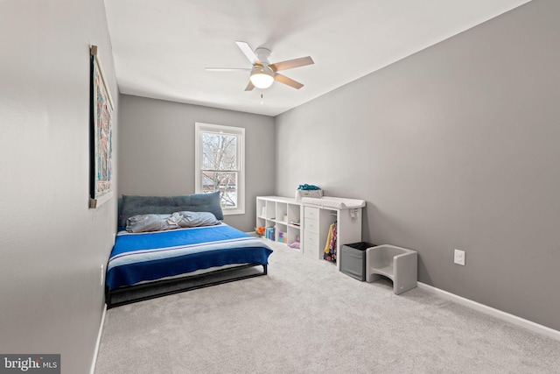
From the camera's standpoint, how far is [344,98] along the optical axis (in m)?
3.97

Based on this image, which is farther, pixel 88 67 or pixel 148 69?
pixel 148 69

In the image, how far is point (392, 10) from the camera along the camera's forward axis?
2.26 meters

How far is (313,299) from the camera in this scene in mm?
2631

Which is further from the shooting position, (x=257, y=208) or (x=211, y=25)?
(x=257, y=208)

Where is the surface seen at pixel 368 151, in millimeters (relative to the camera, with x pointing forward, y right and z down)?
(3580, 1192, -470)

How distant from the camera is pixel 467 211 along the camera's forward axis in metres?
2.53

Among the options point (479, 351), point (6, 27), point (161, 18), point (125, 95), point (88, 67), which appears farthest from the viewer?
point (125, 95)

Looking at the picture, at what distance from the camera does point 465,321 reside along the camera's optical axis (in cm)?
225

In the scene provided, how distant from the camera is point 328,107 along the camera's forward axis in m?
4.27

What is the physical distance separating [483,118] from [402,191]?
107cm

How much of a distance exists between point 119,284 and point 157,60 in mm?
2518

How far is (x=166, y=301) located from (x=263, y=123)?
4000mm

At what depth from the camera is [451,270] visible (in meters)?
2.66

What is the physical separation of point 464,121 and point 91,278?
3.28 m

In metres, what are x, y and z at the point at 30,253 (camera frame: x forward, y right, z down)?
(0.67, -0.62, 0.17)

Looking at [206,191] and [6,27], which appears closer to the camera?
[6,27]

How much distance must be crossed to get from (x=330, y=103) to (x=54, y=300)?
4065 millimetres

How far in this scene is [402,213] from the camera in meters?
3.14

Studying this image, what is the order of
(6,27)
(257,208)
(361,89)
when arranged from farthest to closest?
(257,208) → (361,89) → (6,27)

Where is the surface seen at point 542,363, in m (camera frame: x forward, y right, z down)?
(1.75, 1.72, 1.15)

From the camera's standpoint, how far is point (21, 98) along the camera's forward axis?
628mm

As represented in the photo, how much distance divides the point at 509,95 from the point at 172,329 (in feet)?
11.1
